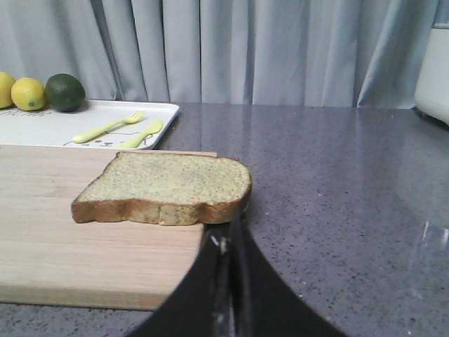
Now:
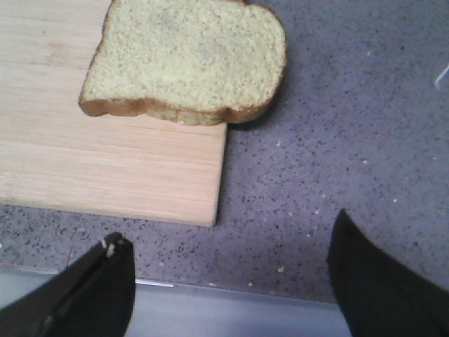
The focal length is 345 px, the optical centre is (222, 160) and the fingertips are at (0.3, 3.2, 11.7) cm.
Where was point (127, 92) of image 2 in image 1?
[117, 196]
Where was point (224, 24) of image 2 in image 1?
[201, 165]
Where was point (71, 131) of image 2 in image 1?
[56, 232]
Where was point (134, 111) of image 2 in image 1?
[119, 215]
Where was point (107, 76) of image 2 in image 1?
[102, 190]
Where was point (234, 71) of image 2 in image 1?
[209, 185]
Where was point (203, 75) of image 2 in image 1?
[184, 187]
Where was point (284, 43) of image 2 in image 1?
[248, 174]
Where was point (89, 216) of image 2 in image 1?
[51, 308]
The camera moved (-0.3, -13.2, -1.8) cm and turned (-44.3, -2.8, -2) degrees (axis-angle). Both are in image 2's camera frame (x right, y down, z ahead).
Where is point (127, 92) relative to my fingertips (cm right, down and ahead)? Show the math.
Match in image 1: (117, 196)
Lens distortion: small
Without the rotation = (117, 196) rotated by (44.3, 2.8, 2) degrees = (115, -116)
Disparity in y = -116 − 92 = -208 px
Pixels from centre = -116 − 160 = -276 px
Depth = (focal length × move down − pixels from centre × move ahead) / disparity = (345 × (-13.2) − (-276) × (-1.8)) / (-208) = (-4554 − 496.8) / (-208) = -5050.8 / (-208) = 24.3 cm
Right of the camera = (x − centre x) × depth / focal length = (127 − 222) × 24.3 / 345 = -6.7 cm
Down from the camera = (y − centre y) × depth / focal length = (92 − 160) × 24.3 / 345 = -4.8 cm
From the fingertips = (right, down, depth) − fingertips = (-6.7, -4.8, 24.3) − (0.3, 3.2, 11.7) = (-7.0, -8.0, 12.6) cm
Is that point where the fingertips would close? no
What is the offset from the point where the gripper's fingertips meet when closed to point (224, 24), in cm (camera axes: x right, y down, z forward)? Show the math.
Match in image 1: (201, 165)
Lens distortion: small
Without the rotation = (201, 165) rotated by (44.3, 2.8, 2) degrees = (220, -167)
Disparity in y = -167 − 24 = -191 px
Pixels from centre = -167 − 160 = -327 px
Depth = (focal length × move down − pixels from centre × move ahead) / disparity = (345 × (-13.2) − (-327) × (-1.8)) / (-191) = (-4554 − 588.6) / (-191) = -5142.6 / (-191) = 26.9 cm
Right of the camera = (x − centre x) × depth / focal length = (224 − 222) × 26.9 / 345 = 0.2 cm
Down from the camera = (y − centre y) × depth / focal length = (24 − 160) × 26.9 / 345 = -10.6 cm
From the fingertips = (right, down, depth) − fingertips = (0.2, -10.6, 26.9) − (0.3, 3.2, 11.7) = (-0.1, -13.8, 15.2) cm
Is that point where the fingertips would close? no
